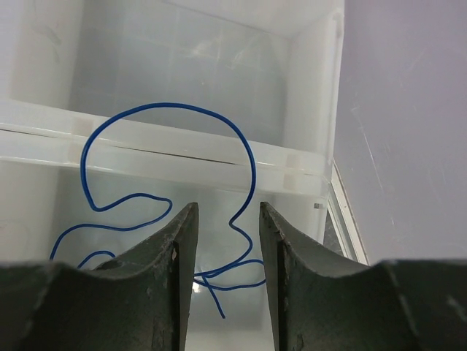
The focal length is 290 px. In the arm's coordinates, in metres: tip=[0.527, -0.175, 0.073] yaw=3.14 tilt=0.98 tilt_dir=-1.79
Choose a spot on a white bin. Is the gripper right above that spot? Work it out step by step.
White bin: pixel (257, 62)
Going straight down, the gripper lands at: (205, 207)
Offset right in the image ≈ 0.040 m
Offset up in the image ≈ 0.107 m
Image right, in the arm's axes = (cos(yaw), sin(yaw)) = (cos(3.14), sin(3.14)) = (-1.000, 0.002)
Image up, in the arm's axes = (-sin(yaw), cos(yaw)) = (-0.002, -1.000)
Move = offset right · image right + offset up · image up = 0.040 · (-1.000, 0.002) + 0.107 · (-0.002, -1.000) = (-0.040, -0.107) m
New position = tip + move = (0.527, -0.175) + (-0.040, -0.107) = (0.487, -0.282) m
Length of the move = √((-0.040)² + (-0.107)²) = 0.114 m
Lined up (within 0.02 m)? 0.114 ≥ 0.02, so no
